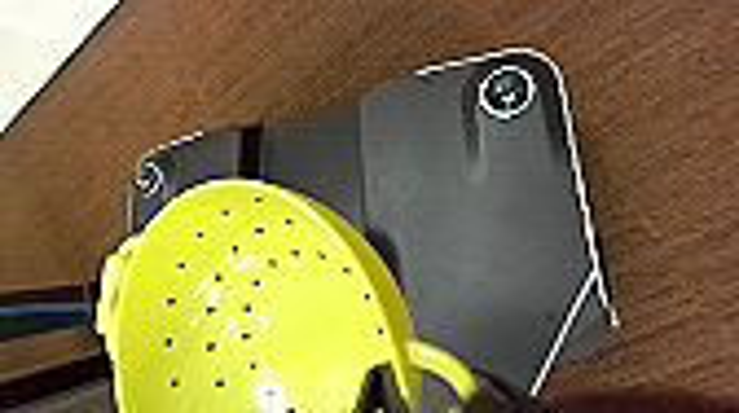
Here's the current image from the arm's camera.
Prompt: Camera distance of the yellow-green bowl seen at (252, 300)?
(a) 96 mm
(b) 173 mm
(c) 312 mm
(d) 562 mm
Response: b

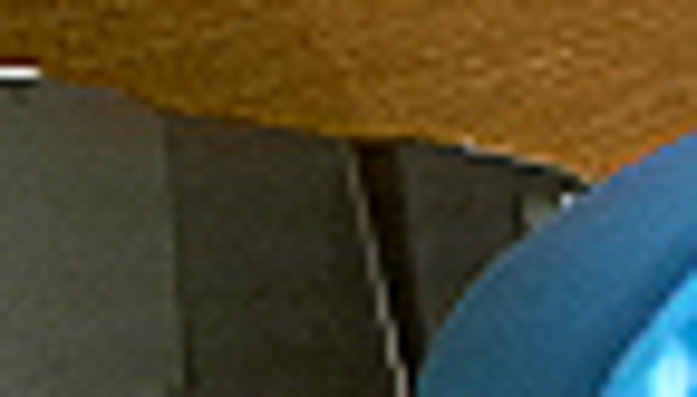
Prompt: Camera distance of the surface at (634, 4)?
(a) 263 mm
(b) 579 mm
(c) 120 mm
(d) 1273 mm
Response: d

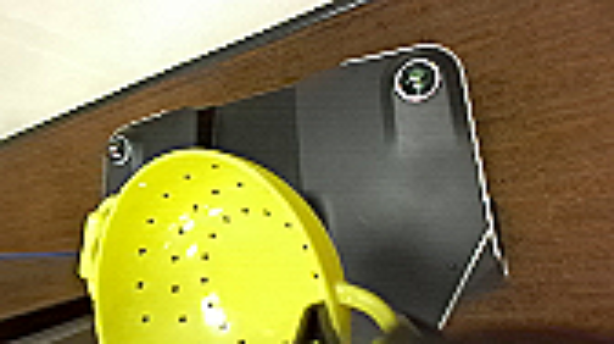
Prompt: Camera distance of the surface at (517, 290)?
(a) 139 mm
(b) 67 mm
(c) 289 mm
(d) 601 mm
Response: d

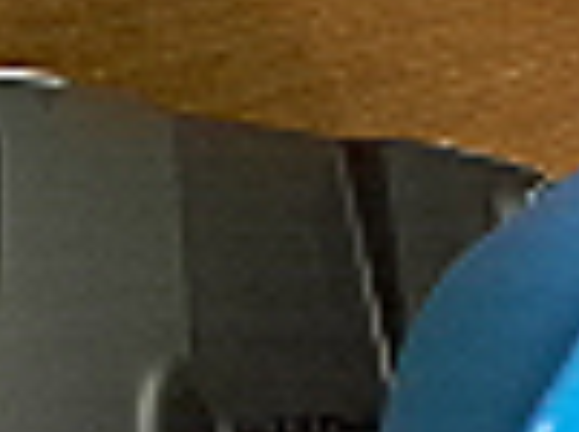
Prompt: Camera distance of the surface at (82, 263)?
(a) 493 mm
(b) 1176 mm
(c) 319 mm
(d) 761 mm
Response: a

